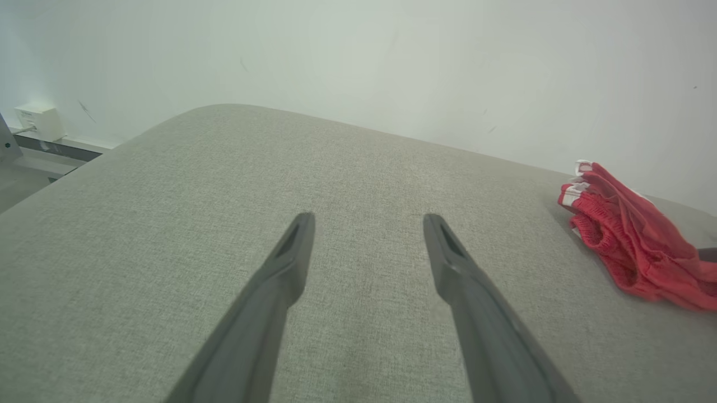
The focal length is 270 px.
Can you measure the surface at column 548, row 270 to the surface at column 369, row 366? 190 mm
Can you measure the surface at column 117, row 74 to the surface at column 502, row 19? 899 mm
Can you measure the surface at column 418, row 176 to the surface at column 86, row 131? 982 mm
